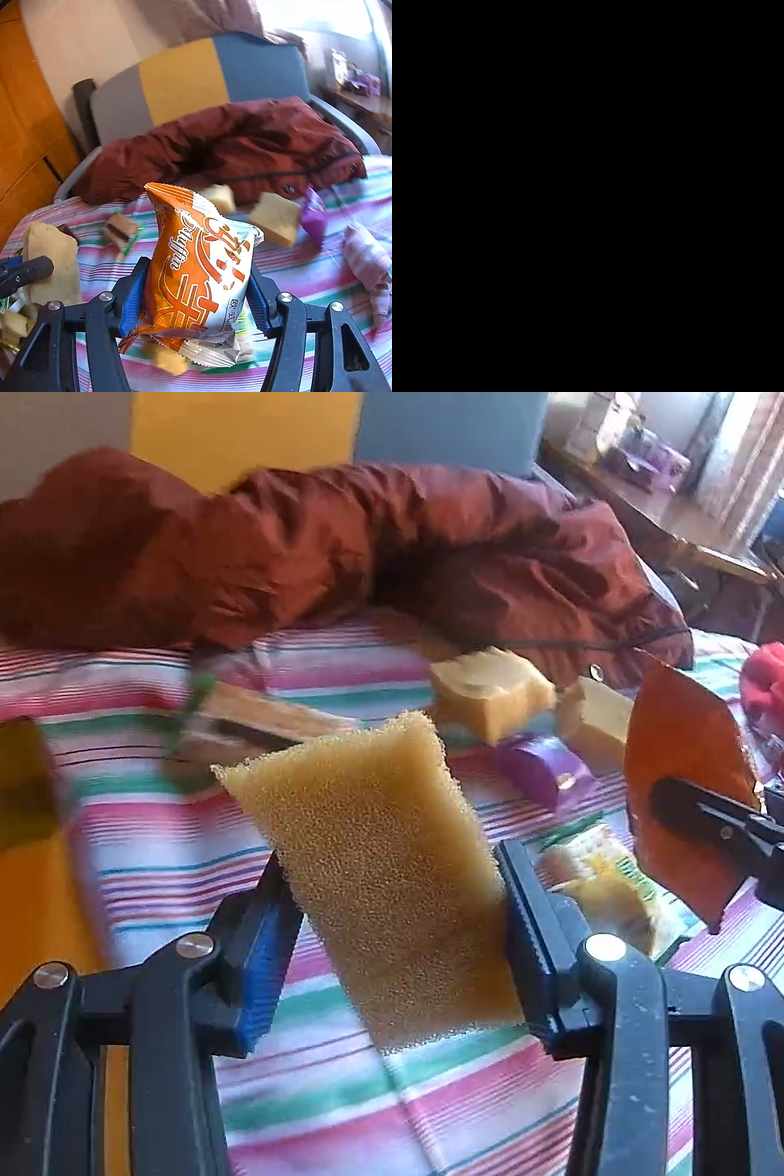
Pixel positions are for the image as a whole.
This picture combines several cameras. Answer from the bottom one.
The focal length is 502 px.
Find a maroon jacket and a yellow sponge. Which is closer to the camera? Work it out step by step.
Maroon jacket: at (288, 556), depth: about 29.4 cm
Yellow sponge: at (384, 866), depth: about 10.0 cm
Comparison: 10.0 < 29.4
Closer to the camera: yellow sponge
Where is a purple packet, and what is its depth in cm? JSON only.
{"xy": [538, 767], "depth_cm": 30.8}
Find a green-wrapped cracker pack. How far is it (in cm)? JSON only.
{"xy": [246, 727], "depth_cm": 26.8}
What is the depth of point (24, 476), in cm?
60.5
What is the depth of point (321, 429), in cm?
73.9
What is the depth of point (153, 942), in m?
0.197
